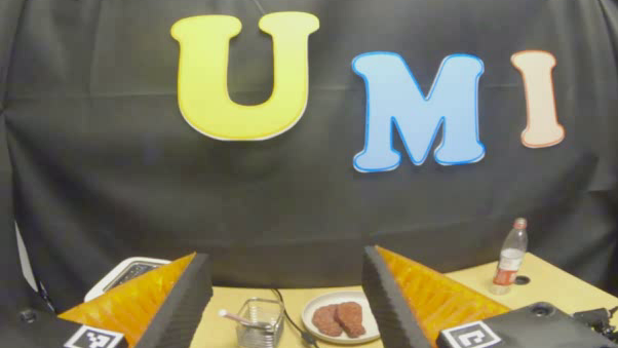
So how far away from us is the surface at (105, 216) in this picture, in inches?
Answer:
About 30.6 in.
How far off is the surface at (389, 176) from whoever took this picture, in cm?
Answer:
About 84.3 cm.
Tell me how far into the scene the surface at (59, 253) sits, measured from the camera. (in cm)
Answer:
About 78.6 cm.
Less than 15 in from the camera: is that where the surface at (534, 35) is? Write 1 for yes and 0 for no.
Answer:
0
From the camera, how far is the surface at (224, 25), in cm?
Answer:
About 73.2 cm.
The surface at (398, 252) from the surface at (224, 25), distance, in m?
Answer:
About 0.837 m.
